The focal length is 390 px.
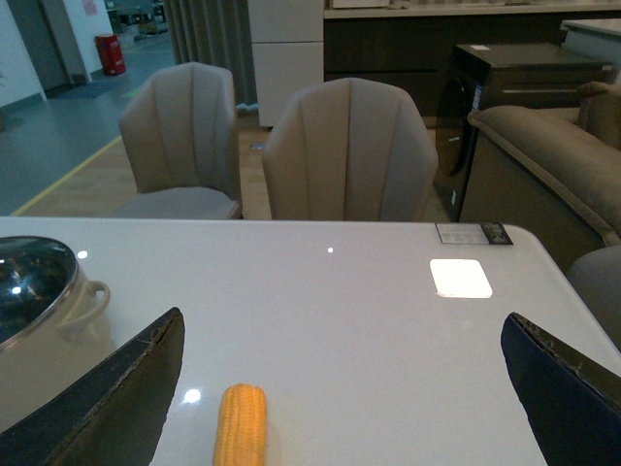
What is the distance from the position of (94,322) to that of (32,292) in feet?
0.36

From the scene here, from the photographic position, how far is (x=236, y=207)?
4.786ft

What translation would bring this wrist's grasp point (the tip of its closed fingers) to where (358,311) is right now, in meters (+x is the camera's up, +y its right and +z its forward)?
(-0.092, 0.067, 0.504)

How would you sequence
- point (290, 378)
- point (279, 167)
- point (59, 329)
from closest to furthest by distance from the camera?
point (59, 329)
point (290, 378)
point (279, 167)

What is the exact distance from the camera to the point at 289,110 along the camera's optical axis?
100.8cm

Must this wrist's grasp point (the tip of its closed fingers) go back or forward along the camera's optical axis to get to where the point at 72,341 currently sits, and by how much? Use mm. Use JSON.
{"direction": "forward", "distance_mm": 312}

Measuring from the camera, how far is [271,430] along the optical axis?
425 mm

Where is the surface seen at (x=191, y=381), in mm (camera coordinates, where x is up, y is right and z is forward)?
(-181, -150, 485)

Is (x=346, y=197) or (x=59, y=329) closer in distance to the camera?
(x=59, y=329)

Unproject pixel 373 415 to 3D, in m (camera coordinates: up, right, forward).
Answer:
(-0.207, 0.073, 0.449)

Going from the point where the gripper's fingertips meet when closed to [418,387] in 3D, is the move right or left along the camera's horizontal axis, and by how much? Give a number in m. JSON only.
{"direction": "right", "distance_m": 0.128}

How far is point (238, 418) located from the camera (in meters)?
0.39

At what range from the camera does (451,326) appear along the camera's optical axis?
0.57 m

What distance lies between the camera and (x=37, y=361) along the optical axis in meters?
0.38

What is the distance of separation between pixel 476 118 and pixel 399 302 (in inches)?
56.98

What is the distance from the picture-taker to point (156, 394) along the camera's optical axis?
0.278ft

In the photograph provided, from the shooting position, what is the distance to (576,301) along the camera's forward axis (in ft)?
2.03

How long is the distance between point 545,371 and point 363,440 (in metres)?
0.39

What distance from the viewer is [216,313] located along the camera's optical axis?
602mm

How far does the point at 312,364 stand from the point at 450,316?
23.0cm

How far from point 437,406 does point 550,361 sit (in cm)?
43.1

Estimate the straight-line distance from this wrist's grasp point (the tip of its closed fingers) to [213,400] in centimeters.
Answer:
41.6

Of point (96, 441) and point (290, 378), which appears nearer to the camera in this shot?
point (96, 441)

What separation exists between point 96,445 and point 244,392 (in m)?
0.38

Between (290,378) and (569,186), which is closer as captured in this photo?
(290,378)

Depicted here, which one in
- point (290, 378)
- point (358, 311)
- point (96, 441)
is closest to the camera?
point (96, 441)

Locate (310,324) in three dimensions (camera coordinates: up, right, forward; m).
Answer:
(-0.130, -0.001, 0.579)
